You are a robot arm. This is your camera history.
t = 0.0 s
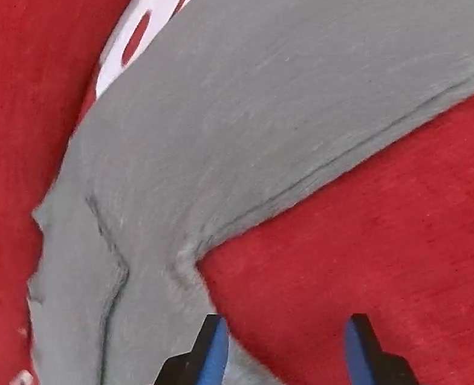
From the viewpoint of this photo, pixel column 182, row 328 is 18.1 cm away.
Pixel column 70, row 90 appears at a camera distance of 31.4 cm.
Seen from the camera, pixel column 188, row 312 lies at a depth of 17.9 cm.
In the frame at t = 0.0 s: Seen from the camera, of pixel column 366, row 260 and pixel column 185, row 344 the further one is pixel column 185, row 344.
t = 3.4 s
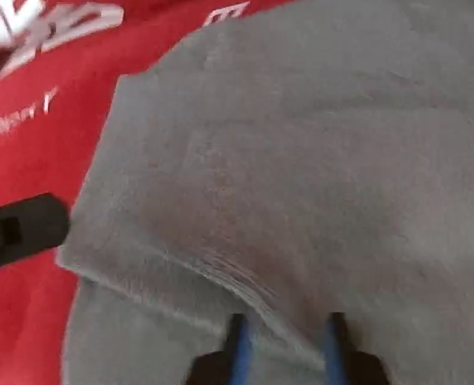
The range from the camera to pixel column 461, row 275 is 11.3 cm.
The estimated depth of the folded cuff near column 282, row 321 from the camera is 13.0 cm.
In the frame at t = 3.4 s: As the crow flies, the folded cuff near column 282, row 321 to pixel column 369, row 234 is 4.8 cm.
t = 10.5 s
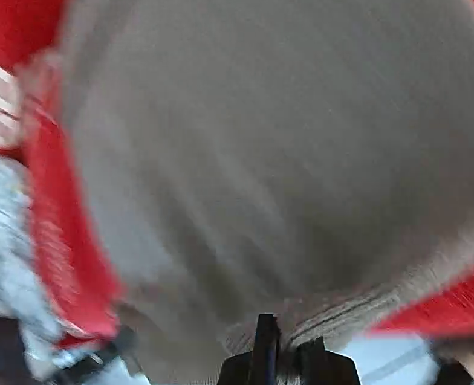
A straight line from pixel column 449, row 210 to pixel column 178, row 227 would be 15.8 cm long.
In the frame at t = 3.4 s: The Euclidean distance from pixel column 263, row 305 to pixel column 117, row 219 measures 9.6 cm.
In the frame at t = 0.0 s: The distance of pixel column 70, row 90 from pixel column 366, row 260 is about 30.4 cm.
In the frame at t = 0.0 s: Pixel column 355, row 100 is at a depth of 12.8 cm.
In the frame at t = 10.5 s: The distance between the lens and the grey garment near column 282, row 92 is 15.5 cm.
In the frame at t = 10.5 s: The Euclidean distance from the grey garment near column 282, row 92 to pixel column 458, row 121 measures 7.5 cm.
